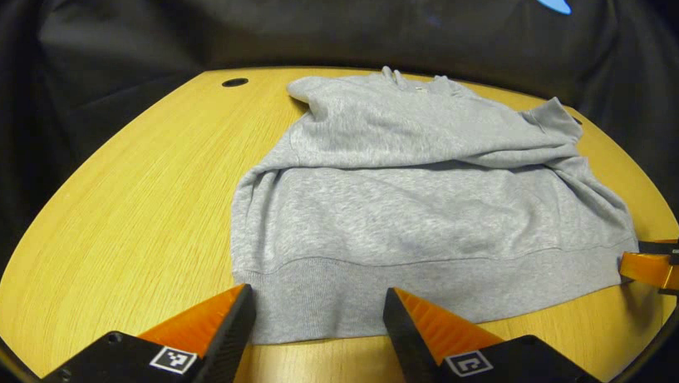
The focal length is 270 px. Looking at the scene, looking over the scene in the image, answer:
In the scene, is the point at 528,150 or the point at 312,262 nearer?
the point at 312,262

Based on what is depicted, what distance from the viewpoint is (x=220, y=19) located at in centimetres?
41.9

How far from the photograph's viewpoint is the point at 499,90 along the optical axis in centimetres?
52.7

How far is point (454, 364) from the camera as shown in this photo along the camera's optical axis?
0.063 metres

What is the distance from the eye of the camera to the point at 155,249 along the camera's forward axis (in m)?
0.157

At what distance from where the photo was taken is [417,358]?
8.1cm

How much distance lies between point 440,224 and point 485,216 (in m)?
0.045

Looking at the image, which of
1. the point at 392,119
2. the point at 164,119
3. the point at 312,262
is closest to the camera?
the point at 312,262

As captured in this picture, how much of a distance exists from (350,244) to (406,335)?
0.083m

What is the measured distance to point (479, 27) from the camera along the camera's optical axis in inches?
16.98

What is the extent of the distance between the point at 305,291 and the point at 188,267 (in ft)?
0.268

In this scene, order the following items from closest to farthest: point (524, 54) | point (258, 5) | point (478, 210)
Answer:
point (478, 210), point (258, 5), point (524, 54)

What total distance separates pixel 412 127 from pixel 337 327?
7.75 inches

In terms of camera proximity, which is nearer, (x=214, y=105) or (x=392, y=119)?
(x=392, y=119)

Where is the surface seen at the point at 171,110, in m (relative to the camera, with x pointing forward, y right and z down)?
(0.353, -0.272, -0.151)

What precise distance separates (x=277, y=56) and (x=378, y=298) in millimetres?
572

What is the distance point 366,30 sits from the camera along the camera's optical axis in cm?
46.3

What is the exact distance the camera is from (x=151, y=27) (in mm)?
373

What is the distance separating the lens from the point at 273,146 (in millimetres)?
268

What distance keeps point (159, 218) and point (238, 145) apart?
12.7cm

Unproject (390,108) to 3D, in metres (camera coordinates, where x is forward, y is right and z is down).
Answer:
(0.249, 0.051, -0.093)

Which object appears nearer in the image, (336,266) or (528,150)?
(336,266)

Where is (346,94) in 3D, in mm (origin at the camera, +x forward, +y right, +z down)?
(259, 9, -114)
